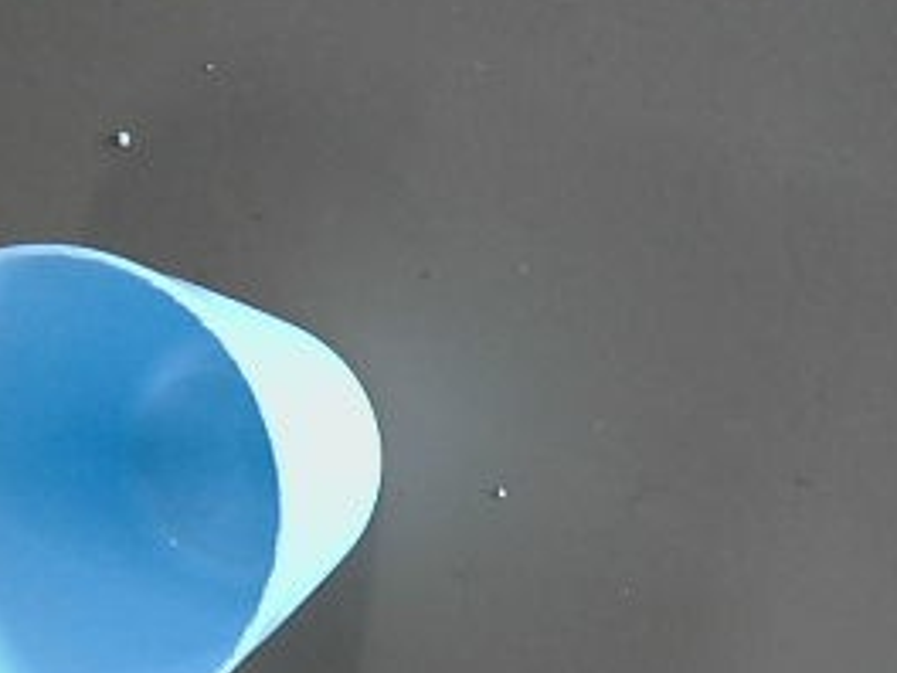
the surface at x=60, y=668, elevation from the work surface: 6.2 centimeters
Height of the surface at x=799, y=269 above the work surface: 0.0 centimeters
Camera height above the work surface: 30.3 centimeters
